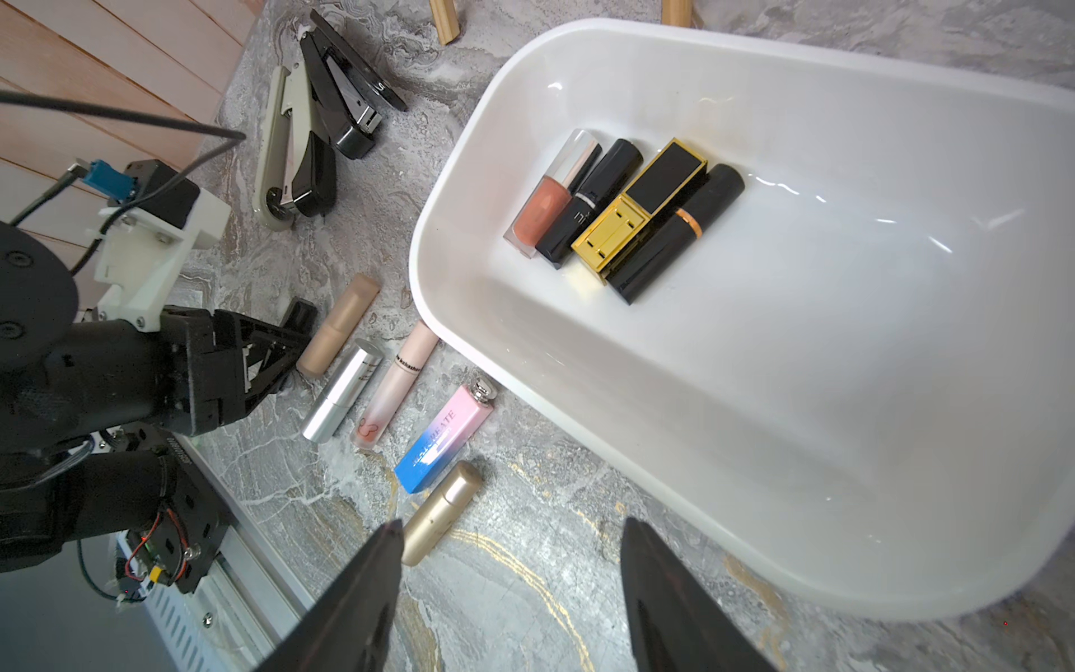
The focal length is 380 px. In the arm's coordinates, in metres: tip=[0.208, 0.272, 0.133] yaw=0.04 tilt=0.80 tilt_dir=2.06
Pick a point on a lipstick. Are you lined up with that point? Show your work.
Lipstick: pixel (640, 269)
Going straight down, the gripper lands at: (610, 485)
Gap right in the image ≈ 0.025 m
Gap up in the image ≈ 0.104 m
Image right, in the arm's axes = (cos(yaw), sin(yaw)) = (cos(0.04), sin(0.04)) = (0.999, 0.040)
Image up, in the arm's axes = (-sin(yaw), cos(yaw)) = (-0.040, 0.999)
Move = gap right * image right + gap up * image up = 0.025 * (0.999, 0.040) + 0.104 * (-0.040, 0.999) = (0.021, 0.105) m
Target = tip + move = (0.208, 0.272) + (0.021, 0.105) = (0.229, 0.377) m
Distance to move = sqrt(0.021^2 + 0.105^2) = 0.107 m
Lined up (within 0.02 m)? 0.107 >= 0.02, so no
